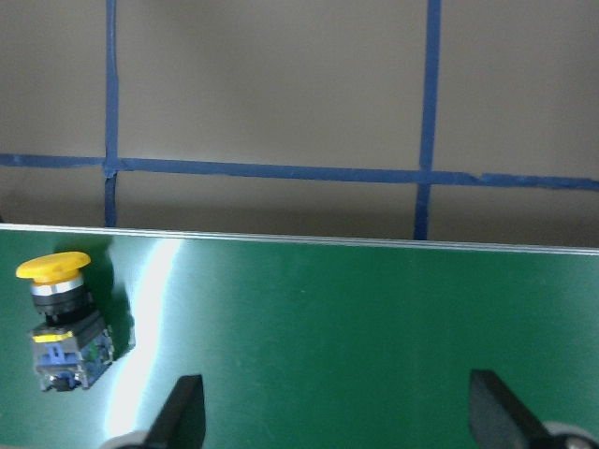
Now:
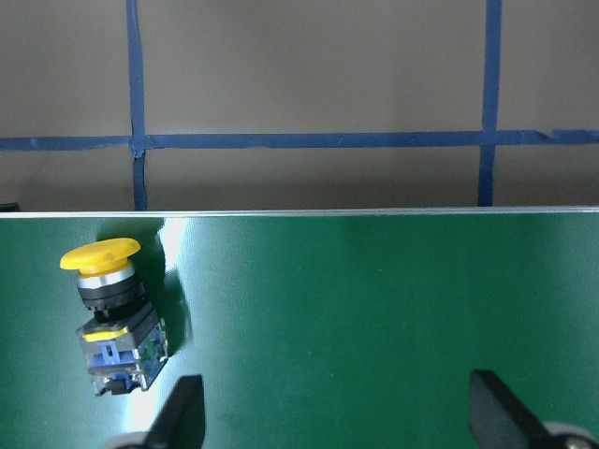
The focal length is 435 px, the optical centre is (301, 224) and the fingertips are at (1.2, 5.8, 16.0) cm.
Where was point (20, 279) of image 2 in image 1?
out of view
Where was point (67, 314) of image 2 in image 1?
[20, 318]
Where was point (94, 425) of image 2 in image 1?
[42, 418]
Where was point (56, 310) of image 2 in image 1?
[9, 313]
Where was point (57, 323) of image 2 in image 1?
[10, 325]
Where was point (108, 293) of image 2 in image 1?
[57, 300]
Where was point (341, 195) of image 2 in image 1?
[289, 221]
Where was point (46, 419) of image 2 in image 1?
out of view
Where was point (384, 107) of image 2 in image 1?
[332, 145]
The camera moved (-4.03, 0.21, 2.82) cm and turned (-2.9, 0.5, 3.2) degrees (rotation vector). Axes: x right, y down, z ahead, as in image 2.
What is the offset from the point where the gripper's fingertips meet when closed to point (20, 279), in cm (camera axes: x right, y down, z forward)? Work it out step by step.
Match in image 1: out of view, so can't triangulate
Estimated depth ≈ 25.5 cm
Right of the camera = (x - centre x) · depth / focal length = (20 - 301) · 25.5 / 435 = -16.5 cm
Down from the camera = (y - centre y) · depth / focal length = (279 - 224) · 25.5 / 435 = 3.2 cm
From the fingertips = (right, down, depth) - fingertips = (-16.5, 3.2, 25.5) - (1.2, 5.8, 16.0) = (-17.7, -2.6, 9.5) cm
Would closing now pinch that exact spot? no
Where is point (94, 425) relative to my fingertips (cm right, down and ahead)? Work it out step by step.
Match in image 1: (42, 418)
Lens distortion: small
With the camera's turn undone = (42, 418) rotated by (2.9, -0.5, -3.2) degrees = (53, 407)
Parallax in x = 53 - 94 = -41 px
Pixels from centre = 53 - 301 = -248 px
Depth = (focal length · move right - pixels from centre · move ahead) / parallax = (435 · (-4.03) - (-248) · 2.82) / (-41) = (-1753.05 - (-699.36)) / (-41) = -1053.69 / (-41) = 25.7 cm
Right of the camera = (x - centre x) · depth / focal length = (94 - 301) · 25.7 / 435 = -12.2 cm
Down from the camera = (y - centre y) · depth / focal length = (425 - 224) · 25.7 / 435 = 11.9 cm
From the fingertips = (right, down, depth) - fingertips = (-12.2, 11.9, 25.7) - (1.2, 5.8, 16.0) = (-13.4, 6.1, 9.7) cm
Would closing now pinch that exact spot? no
